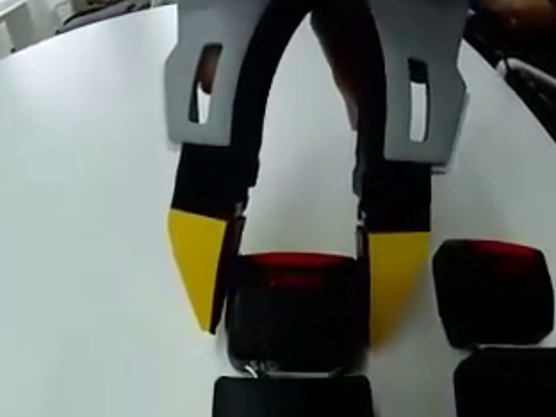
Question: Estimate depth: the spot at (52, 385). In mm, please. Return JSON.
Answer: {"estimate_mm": 135}

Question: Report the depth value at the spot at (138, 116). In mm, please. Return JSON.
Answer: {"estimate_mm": 286}

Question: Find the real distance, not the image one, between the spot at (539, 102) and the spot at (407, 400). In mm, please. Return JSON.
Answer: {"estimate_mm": 910}

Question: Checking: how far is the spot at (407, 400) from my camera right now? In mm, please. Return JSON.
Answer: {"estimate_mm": 128}

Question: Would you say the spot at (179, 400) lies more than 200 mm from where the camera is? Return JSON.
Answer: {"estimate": false}

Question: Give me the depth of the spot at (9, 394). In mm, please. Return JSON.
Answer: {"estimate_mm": 131}

